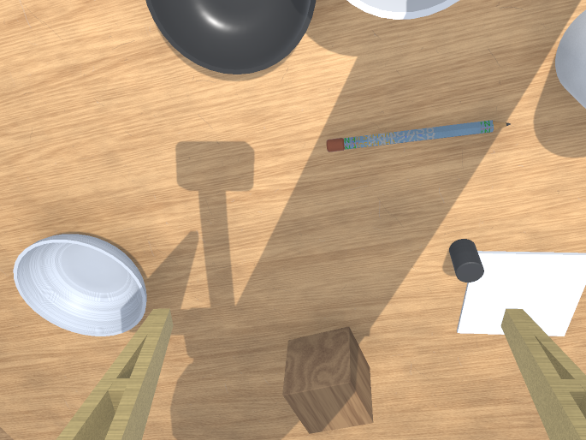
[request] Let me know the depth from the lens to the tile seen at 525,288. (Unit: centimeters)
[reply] 42 centimeters
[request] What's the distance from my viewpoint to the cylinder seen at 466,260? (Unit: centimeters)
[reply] 38 centimeters
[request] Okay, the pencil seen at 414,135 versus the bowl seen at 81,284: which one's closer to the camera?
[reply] the pencil
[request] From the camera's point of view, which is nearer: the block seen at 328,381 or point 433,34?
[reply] point 433,34
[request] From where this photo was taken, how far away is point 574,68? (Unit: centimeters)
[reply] 29 centimeters
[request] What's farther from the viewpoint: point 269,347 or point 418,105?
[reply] point 269,347
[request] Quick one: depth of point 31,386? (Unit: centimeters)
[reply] 57 centimeters
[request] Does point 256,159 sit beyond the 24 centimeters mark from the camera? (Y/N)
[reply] Y
